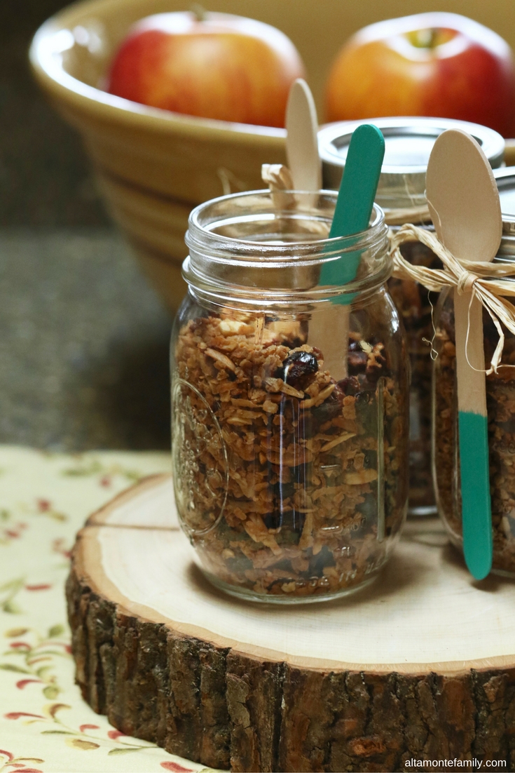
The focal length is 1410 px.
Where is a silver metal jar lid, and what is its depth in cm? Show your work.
Pixel: (401, 153)
Edges: (323, 160), (504, 144)
Size in pixels = √((504 − 323)² + (160 − 144)²) = 182 px
True size ≈ 6.7 cm
Distance from the camera = focal length × true size / size in pixels = 1410 × 6.7 / 182 = 51.9 cm
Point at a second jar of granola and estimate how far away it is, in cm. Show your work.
Pixel: (289, 401)
Edges: (270, 194), (298, 599)
Size in pixels = √((298 − 270)² + (599 − 194)²) = 406 px
True size ≈ 13.7 cm
Distance from the camera = focal length × true size / size in pixels = 1410 × 13.7 / 406 = 47.6 cm
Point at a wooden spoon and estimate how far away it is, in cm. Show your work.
Pixel: (469, 240)
Edges: (459, 132), (481, 577)
Size in pixels = √((481 − 459)² + (577 − 132)²) = 446 px
True size ≈ 14.8 cm
Distance from the camera = focal length × true size / size in pixels = 1410 × 14.8 / 446 = 46.8 cm
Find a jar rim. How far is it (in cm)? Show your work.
Pixel: (279, 248)
Edges: (186, 243), (387, 251)
Size in pixels = √((387 − 186)² + (251 − 243)²) = 201 px
True size ≈ 6.8 cm
Distance from the camera = focal length × true size / size in pixels = 1410 × 6.8 / 201 = 47.7 cm
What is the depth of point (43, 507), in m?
0.66
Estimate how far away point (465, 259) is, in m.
0.47
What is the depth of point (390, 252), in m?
0.49
